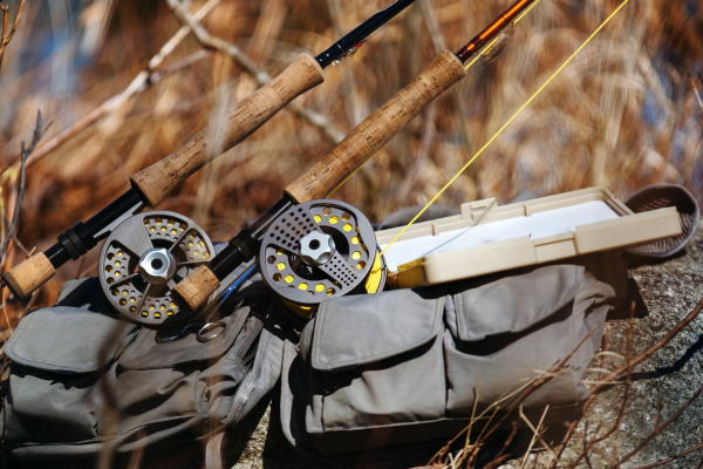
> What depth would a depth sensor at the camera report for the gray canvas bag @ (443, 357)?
50 cm
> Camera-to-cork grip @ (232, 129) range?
61 cm
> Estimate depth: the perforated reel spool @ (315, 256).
54 cm
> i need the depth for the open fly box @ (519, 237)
53 cm
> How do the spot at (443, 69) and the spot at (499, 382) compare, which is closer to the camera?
The spot at (499, 382)
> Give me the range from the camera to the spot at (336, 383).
50 cm
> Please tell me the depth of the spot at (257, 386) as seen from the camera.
54 cm
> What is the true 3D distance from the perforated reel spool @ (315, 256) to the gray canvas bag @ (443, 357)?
12 cm
